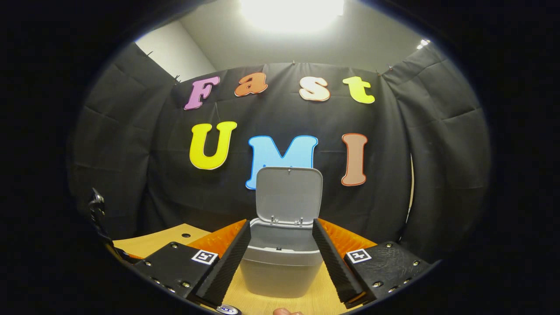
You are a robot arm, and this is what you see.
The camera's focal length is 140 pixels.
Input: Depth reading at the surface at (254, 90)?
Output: 77.0 cm
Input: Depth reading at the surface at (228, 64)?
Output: 112.4 cm
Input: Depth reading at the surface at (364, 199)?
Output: 61.5 cm
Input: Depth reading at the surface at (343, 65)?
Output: 81.9 cm
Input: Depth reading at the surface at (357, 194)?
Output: 62.2 cm
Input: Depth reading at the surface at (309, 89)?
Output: 74.0 cm
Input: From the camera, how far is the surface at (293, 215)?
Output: 40.1 cm
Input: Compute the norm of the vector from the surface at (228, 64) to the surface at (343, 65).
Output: 122.1 cm
